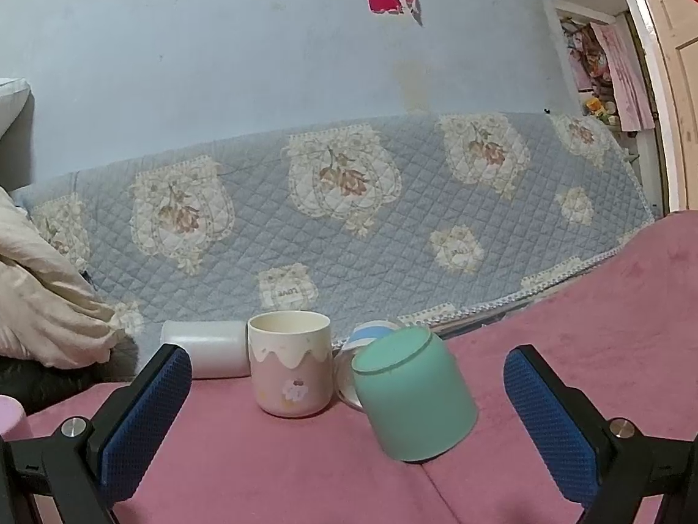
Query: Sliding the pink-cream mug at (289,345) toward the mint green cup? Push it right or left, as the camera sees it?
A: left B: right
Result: B
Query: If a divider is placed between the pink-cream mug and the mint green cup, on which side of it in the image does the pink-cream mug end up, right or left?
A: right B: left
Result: B
